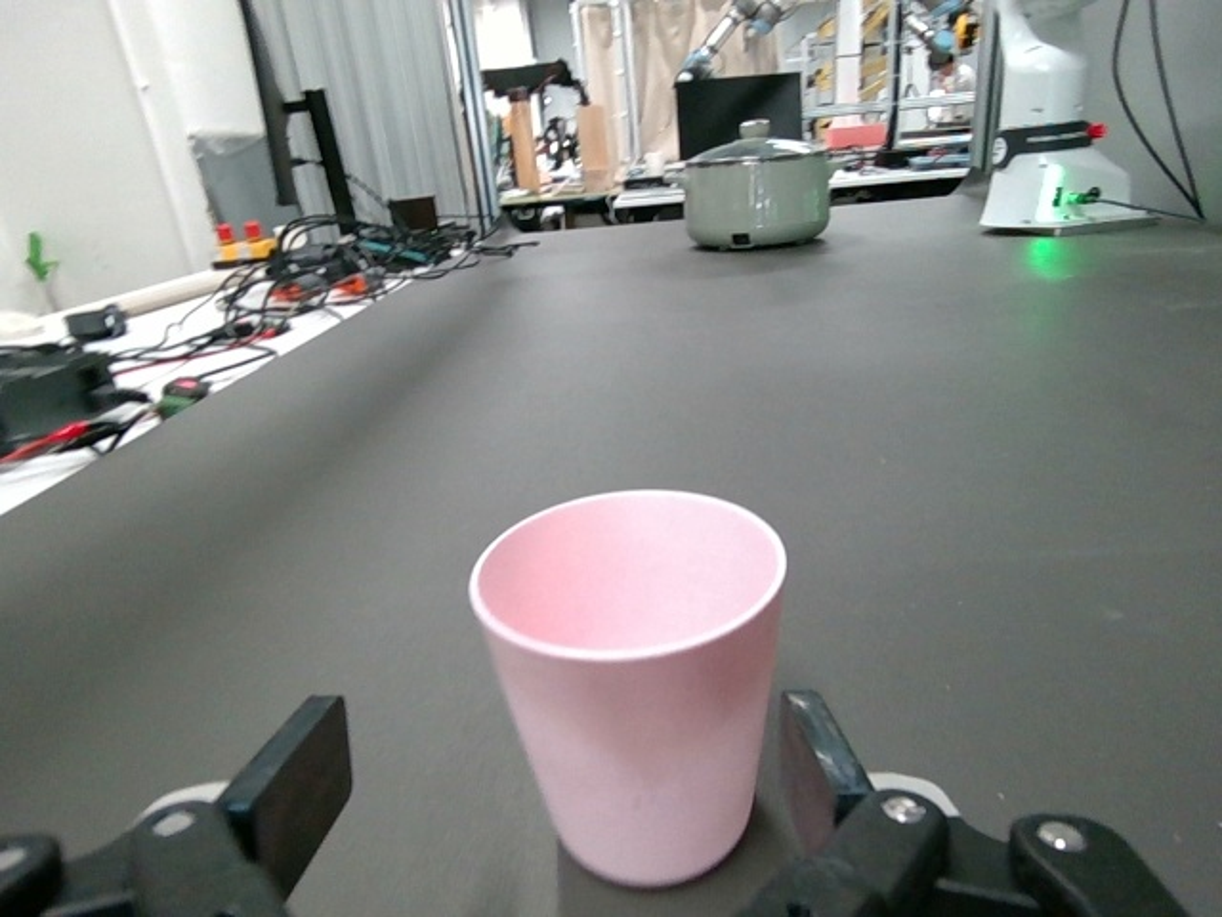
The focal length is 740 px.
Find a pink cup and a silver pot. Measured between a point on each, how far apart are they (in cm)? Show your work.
Pink cup: at (631, 606), depth ≈ 21.5 cm
Silver pot: at (757, 190), depth ≈ 115.0 cm
Offset across the image ≈ 51.8 cm
Depth offset = 115.0 - 21.5 = 93.5 cm
Distance = √(offset across the image² + depth offset²) = √(51.8² + 93.5²) = 106.9 cm
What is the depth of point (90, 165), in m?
2.395
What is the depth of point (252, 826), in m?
0.114
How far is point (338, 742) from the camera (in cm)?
14.6
